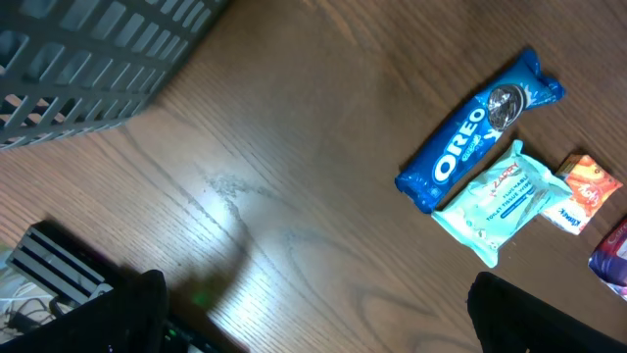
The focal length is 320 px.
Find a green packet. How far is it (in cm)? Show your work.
Pixel: (516, 189)
Endpoints: (461, 242), (543, 165)
Size in the image = √((543 - 461)² + (242 - 165)²) = 112 px
Physical size ≈ 11.4 cm
Distance = focal length × physical size / size in the image = 320 × 11.4 / 112 = 32.6 cm
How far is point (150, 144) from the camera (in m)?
0.363
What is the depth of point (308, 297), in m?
0.388
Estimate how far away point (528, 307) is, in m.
0.072
